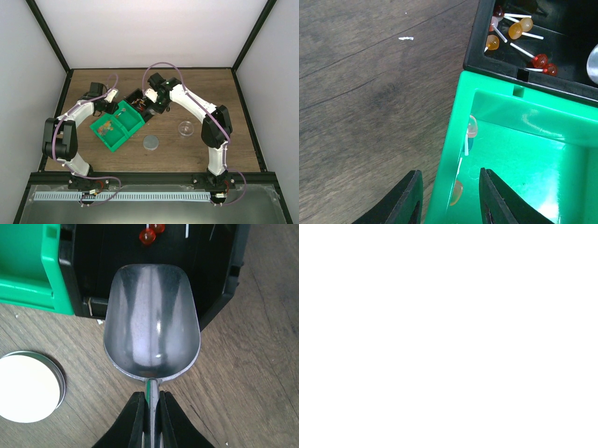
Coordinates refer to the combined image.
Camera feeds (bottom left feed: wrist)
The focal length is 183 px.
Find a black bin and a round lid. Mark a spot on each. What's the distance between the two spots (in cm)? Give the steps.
Black bin: at (220, 270), depth ≈ 13.5 cm
Round lid: at (28, 387), depth ≈ 20.1 cm
Difference across the image ≈ 21.6 cm
Depth difference = 20.1 - 13.5 = 6.6 cm
Total distance = sqrt(difference across the image^2 + depth difference^2) = sqrt(21.6^2 + 6.6^2) = 22.6 cm
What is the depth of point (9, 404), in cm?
20.4
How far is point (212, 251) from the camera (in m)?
0.153
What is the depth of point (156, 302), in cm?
12.4
